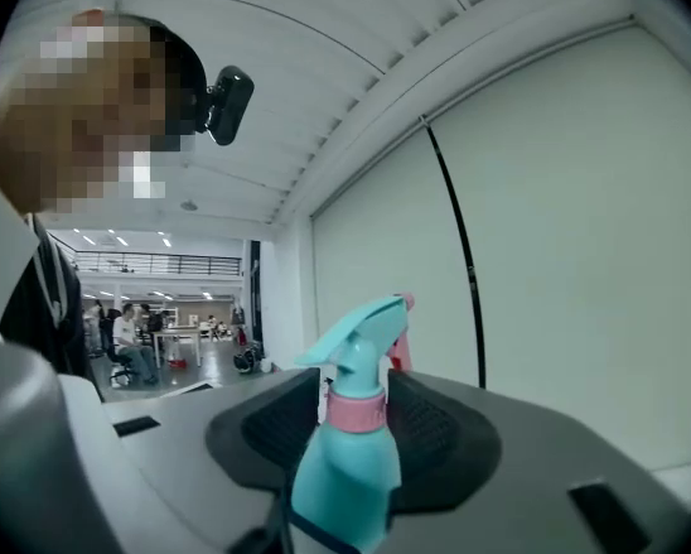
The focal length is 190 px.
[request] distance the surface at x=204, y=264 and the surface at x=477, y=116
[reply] 8.94m or so.
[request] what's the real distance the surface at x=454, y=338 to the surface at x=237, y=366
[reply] approx 3.84m
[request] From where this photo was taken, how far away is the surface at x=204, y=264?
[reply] I'd estimate 6.82m.
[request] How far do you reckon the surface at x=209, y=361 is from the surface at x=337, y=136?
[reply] Roughly 5.67m in a straight line.
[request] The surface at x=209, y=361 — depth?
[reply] I'd say 4.21m.
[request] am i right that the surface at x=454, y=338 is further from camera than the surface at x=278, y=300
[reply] no
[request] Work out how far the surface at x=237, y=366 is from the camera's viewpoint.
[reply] Close to 3.26m.
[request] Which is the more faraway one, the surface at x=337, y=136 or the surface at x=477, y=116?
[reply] Farther: the surface at x=337, y=136
